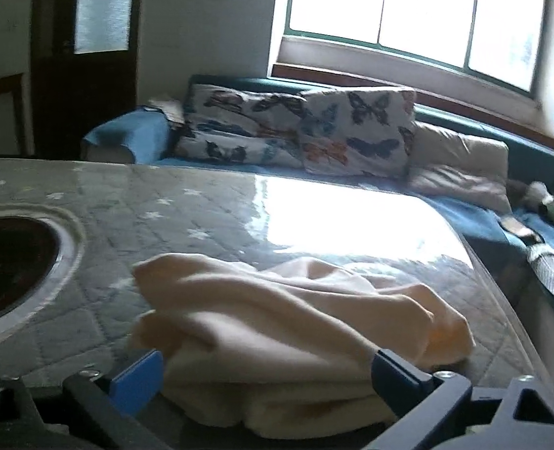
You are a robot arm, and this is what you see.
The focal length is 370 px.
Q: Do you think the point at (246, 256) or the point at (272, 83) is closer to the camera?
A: the point at (246, 256)
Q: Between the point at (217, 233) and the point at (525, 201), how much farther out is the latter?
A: roughly 123.4 cm
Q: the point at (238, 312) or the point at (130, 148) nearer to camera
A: the point at (238, 312)
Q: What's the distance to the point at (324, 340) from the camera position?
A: roughly 17.3 cm
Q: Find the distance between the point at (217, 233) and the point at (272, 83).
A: roughly 160.3 cm
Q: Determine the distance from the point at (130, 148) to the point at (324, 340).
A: roughly 130.5 cm
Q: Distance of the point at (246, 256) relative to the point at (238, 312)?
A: roughly 20.2 cm
